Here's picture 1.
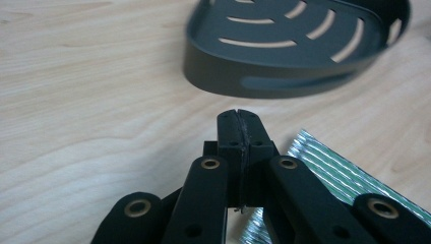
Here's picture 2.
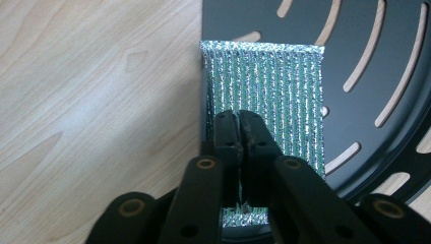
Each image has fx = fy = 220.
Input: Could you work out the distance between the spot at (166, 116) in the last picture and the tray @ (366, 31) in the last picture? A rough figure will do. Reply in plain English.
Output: Around 18 centimeters, point to point.
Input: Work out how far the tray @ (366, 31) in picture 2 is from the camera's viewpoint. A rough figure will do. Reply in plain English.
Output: It's roughly 18 centimeters from the lens.
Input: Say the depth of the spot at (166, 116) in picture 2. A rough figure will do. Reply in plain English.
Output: It's roughly 16 centimeters from the lens.
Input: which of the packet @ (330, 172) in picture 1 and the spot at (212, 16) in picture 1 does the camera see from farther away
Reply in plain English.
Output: The spot at (212, 16) in picture 1, it's more distant.
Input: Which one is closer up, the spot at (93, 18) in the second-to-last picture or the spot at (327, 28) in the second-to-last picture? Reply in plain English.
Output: Should be the spot at (93, 18) in the second-to-last picture.
